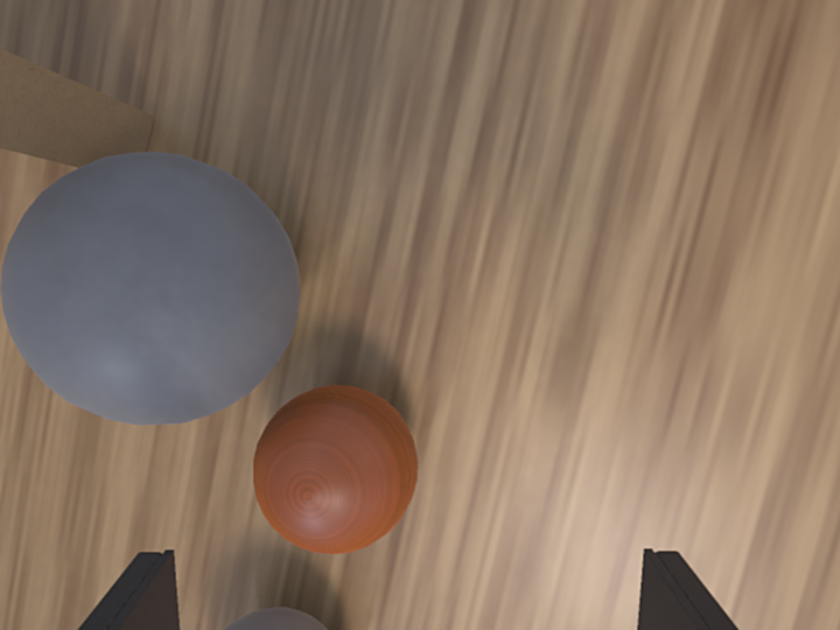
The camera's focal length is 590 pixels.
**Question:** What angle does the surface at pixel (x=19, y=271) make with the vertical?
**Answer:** Roughly 67 degrees

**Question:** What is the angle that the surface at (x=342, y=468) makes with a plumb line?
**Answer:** Roughly 65 degrees

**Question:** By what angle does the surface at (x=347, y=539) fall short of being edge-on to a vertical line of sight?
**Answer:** Roughly 47 degrees

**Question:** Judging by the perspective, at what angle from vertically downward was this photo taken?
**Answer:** Roughly 10 degrees

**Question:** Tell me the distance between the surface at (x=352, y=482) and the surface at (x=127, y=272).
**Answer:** Roughly 66 mm

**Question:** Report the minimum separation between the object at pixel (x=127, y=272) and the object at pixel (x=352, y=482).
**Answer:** Roughly 8 mm

